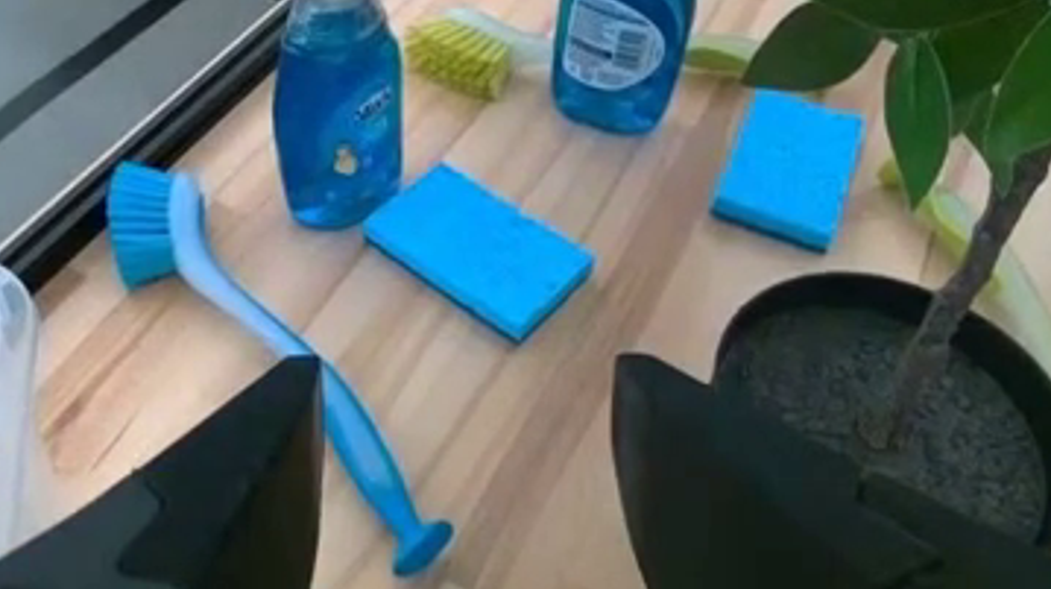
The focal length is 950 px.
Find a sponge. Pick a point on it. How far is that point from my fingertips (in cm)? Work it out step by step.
Where the fingertips would meet: at (476, 406), depth ≈ 11.0 cm
Sponge: at (786, 174), depth ≈ 51.7 cm
Ahead = object depth - fingertip depth = 51.7 - 11.0 = 40.7 cm
Right of the fingertips ≈ 20.8 cm
Down from the fingertips ≈ -5.5 cm
Distance = √(ahead² + right² + down²) = √(40.7² + 20.8² + (-5.5)²) = 46.0 cm
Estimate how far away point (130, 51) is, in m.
2.007
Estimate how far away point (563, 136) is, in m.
0.560
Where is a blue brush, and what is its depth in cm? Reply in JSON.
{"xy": [156, 203], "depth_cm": 48.1}
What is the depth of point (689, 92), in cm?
58.6
